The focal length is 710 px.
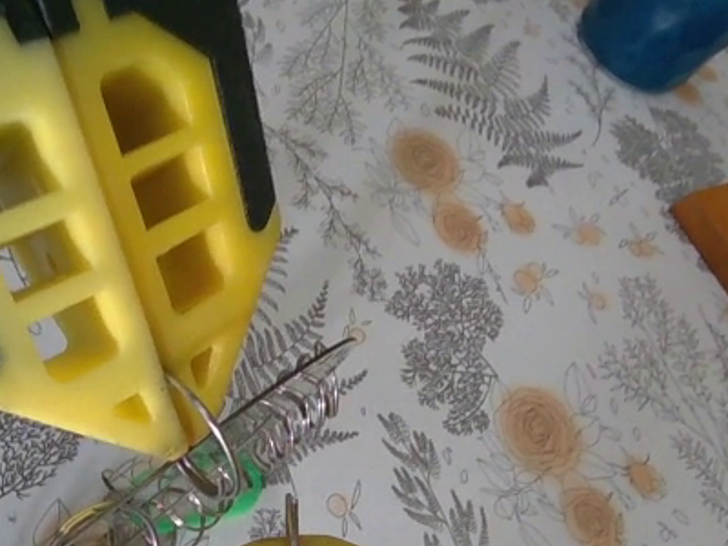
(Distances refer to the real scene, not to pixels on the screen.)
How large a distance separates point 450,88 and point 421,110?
0.031m

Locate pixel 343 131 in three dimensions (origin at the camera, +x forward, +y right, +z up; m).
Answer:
(0.364, -0.011, 0.071)

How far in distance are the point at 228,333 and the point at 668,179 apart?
1.343 feet

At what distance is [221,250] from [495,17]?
1.365 ft

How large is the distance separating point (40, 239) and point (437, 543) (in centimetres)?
22.4

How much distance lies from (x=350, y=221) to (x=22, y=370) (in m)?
0.259

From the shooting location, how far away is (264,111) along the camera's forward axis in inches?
13.80

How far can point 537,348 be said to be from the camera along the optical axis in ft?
1.124

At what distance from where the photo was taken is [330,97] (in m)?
0.374

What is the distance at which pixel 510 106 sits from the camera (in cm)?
43.0

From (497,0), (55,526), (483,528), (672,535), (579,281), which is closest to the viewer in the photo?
(55,526)

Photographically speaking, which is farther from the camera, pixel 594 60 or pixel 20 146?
pixel 594 60

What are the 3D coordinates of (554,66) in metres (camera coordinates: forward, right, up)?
(0.469, 0.118, 0.130)

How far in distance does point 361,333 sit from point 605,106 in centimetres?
25.6

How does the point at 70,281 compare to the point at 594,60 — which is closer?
the point at 70,281

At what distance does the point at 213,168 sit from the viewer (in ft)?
0.313

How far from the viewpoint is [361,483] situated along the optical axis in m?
0.272

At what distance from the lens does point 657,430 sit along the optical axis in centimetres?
34.7

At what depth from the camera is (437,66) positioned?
0.421 m

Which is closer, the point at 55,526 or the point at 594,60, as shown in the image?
the point at 55,526

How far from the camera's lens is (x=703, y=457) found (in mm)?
350

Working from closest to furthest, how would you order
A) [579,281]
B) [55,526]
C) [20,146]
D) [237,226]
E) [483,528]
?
[20,146] → [237,226] → [55,526] → [483,528] → [579,281]

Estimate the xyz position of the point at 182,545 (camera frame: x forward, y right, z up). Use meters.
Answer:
(0.233, -0.062, -0.093)
